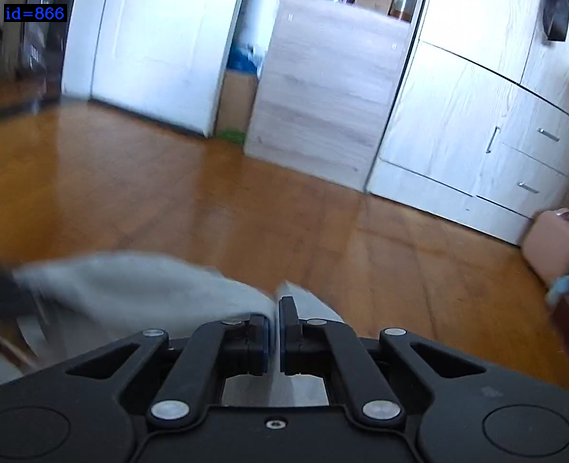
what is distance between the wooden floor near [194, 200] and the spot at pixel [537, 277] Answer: 1197 mm.
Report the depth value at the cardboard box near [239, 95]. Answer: 1359 mm.
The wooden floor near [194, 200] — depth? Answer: 845 mm.
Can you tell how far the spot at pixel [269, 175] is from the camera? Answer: 1191 mm.
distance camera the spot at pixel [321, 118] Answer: 1264 mm.
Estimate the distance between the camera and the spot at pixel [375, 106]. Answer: 1224 mm.
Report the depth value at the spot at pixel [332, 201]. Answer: 1126 mm.
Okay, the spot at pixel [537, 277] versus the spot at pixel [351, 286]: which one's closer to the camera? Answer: The spot at pixel [351, 286].
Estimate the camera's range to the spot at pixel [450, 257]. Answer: 979 mm.
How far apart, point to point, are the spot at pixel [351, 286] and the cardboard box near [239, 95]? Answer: 981 mm.
